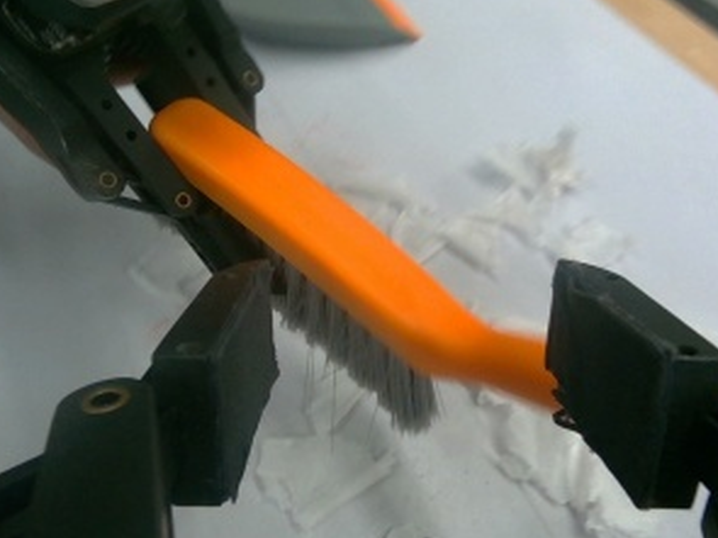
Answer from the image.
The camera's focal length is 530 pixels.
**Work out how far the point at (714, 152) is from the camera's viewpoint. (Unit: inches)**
13.6 inches

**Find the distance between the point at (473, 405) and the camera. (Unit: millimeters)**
241 millimeters

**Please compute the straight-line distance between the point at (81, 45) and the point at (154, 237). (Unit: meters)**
0.165 meters

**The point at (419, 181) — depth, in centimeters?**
31.6 centimeters

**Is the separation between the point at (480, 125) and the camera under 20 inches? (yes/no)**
yes

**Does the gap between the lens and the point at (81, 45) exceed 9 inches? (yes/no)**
no

